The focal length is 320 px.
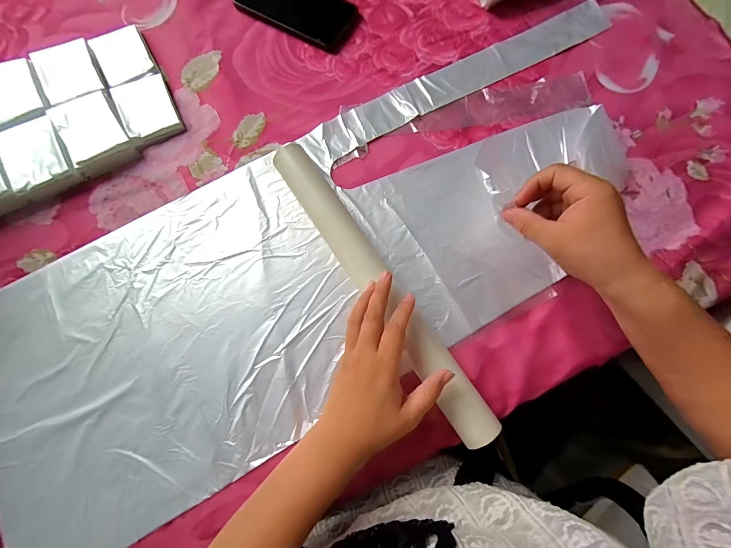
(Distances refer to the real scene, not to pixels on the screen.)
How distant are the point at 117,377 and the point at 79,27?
1.458ft

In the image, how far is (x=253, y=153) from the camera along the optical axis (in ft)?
1.27

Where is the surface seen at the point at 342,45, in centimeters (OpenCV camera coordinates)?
(-3.0, -30.3, 41.9)

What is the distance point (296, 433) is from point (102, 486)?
18.7cm

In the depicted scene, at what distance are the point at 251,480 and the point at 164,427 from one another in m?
0.10

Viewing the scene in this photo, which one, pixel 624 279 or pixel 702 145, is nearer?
pixel 624 279

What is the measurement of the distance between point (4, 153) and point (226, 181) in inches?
9.33

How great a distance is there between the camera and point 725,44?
39.7 cm

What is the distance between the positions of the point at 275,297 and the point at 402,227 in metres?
0.16

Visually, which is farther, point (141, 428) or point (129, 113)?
point (129, 113)

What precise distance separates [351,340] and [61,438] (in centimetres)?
30.9

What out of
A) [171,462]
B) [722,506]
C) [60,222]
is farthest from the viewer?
[60,222]

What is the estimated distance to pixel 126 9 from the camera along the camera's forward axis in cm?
42.4

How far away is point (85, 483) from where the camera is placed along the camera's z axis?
0.988 ft

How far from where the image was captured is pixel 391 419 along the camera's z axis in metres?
0.26

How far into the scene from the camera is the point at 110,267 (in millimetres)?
355

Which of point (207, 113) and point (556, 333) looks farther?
point (207, 113)

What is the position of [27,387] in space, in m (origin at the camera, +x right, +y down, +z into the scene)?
(-0.342, 0.115, 0.320)

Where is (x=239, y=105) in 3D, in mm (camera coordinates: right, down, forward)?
(-160, -214, 400)

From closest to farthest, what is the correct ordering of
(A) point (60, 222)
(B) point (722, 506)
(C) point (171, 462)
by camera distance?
(B) point (722, 506) < (C) point (171, 462) < (A) point (60, 222)

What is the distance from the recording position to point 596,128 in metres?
0.36

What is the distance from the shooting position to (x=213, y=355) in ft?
1.09

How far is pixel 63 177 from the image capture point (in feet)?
1.18
